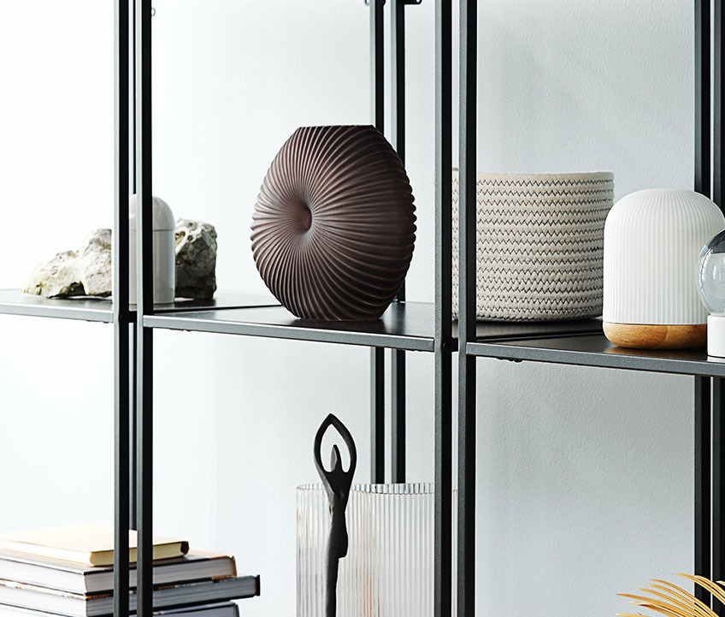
* **the woven basket depth value:** 1.8 m.
* **sensor-to-ribbed fan-shaped vase near (335,223) distance:** 1.9 m.
